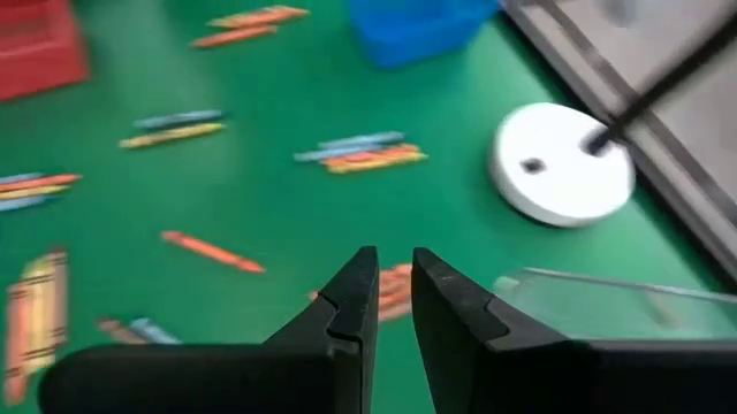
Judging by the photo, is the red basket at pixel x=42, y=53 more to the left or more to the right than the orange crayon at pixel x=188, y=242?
left
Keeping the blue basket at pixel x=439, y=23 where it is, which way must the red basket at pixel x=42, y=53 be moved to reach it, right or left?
right
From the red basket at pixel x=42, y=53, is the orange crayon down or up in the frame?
down
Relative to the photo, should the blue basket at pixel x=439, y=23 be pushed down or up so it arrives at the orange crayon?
down
